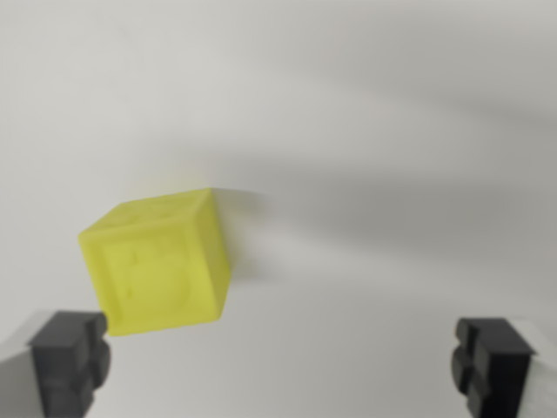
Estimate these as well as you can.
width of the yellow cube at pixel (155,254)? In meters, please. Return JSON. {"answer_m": 0.069}
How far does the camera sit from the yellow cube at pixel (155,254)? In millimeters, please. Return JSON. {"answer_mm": 200}
